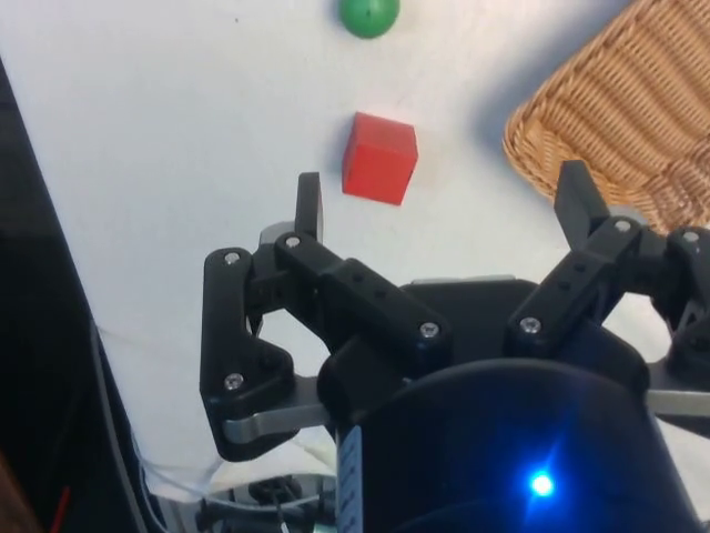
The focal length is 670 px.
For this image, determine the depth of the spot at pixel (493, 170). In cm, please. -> 58.5
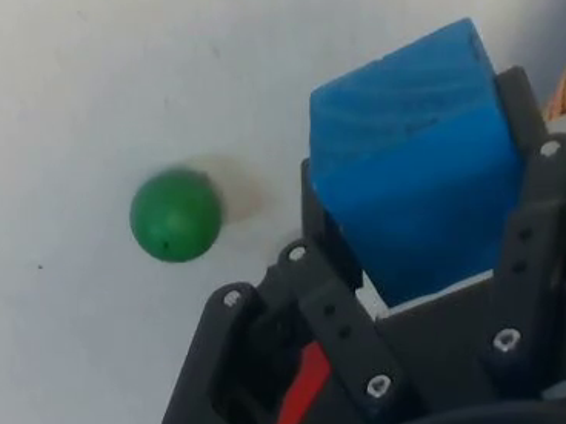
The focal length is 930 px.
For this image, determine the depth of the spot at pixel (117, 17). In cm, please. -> 40.9
